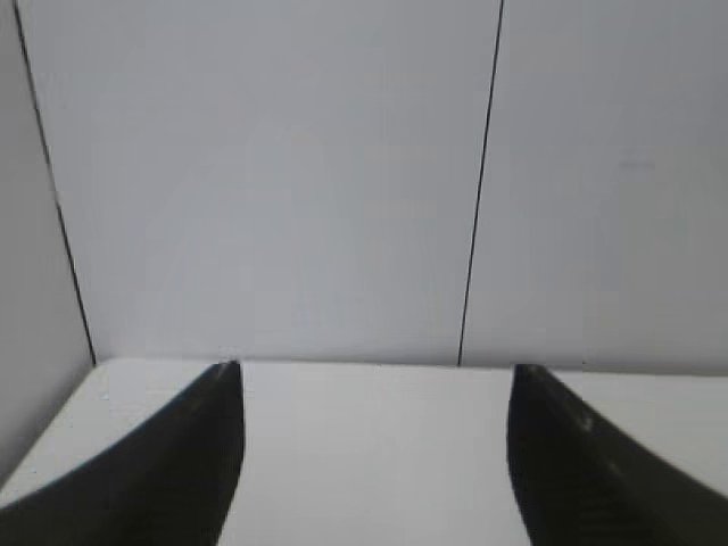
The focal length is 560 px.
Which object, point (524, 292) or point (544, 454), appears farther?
point (524, 292)

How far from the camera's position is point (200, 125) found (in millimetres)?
536

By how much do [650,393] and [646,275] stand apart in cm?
13.2

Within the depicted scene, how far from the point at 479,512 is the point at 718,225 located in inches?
14.57

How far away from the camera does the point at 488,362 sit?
0.646 metres

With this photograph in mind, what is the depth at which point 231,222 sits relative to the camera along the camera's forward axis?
579 mm

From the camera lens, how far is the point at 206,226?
58.1 centimetres

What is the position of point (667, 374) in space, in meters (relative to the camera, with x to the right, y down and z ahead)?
(0.345, 0.137, 0.643)

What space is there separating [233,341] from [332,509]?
24.3 centimetres

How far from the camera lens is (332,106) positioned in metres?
0.526

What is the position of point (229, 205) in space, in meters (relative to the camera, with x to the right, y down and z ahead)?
(-0.137, -0.050, 0.571)

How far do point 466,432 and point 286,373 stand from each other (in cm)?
20.6

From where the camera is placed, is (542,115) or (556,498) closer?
(556,498)

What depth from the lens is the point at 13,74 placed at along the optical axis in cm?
49.5

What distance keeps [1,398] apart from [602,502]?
54.3cm

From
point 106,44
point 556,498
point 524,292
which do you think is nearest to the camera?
point 556,498

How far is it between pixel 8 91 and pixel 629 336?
0.660 m

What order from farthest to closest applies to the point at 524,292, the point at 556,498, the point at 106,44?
1. the point at 524,292
2. the point at 106,44
3. the point at 556,498

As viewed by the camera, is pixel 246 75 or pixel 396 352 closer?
pixel 246 75

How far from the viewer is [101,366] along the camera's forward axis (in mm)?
629

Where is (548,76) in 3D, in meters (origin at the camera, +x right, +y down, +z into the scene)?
(0.168, -0.162, 0.512)

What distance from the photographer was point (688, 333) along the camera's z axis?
619 millimetres

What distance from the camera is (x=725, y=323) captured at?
2.006ft
